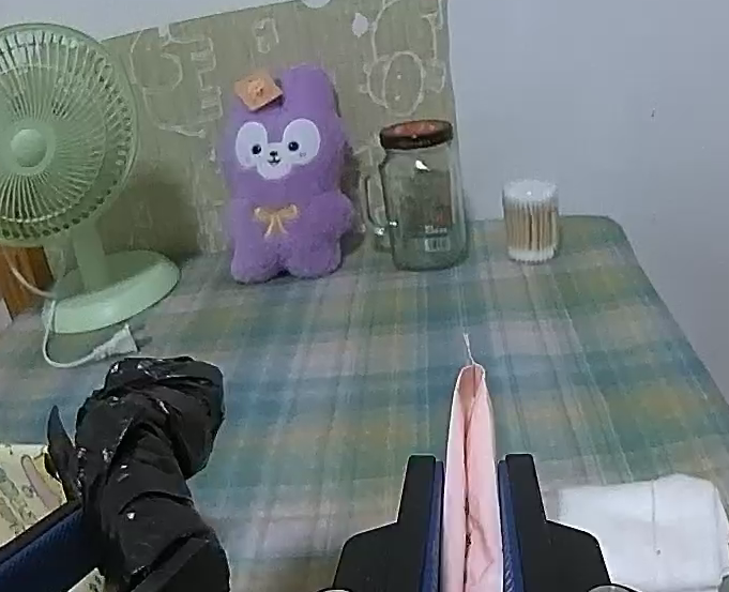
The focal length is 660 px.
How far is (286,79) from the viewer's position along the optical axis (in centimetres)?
69.6

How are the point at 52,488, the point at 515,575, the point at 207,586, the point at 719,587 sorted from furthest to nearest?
1. the point at 52,488
2. the point at 719,587
3. the point at 207,586
4. the point at 515,575

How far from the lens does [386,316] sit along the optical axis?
1.961ft

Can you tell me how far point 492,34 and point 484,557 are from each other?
26.65 inches

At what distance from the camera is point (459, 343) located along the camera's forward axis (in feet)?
1.770

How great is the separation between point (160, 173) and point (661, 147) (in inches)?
23.83

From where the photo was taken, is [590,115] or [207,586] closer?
[207,586]

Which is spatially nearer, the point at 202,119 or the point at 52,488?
the point at 52,488

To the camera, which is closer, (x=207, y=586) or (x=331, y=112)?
(x=207, y=586)

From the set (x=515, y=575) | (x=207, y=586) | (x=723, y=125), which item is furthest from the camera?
(x=723, y=125)

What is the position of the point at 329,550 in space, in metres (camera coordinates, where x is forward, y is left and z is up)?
(0.359, 0.023, -0.145)

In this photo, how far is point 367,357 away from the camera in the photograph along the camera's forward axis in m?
0.544

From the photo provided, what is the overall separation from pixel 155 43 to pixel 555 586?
2.502ft

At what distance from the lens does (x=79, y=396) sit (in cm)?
55.7

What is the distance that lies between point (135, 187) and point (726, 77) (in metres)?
0.730

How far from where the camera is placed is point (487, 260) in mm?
673

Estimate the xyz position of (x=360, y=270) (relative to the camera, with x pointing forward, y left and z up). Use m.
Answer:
(0.700, 0.005, 0.027)

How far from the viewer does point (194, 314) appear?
2.193ft

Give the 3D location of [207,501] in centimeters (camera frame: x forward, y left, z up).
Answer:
(41.2, 10.6, -13.3)

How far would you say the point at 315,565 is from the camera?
351mm

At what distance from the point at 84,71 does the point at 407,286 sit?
38.0 centimetres

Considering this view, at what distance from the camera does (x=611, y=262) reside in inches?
24.81

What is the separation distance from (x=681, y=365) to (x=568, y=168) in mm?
344
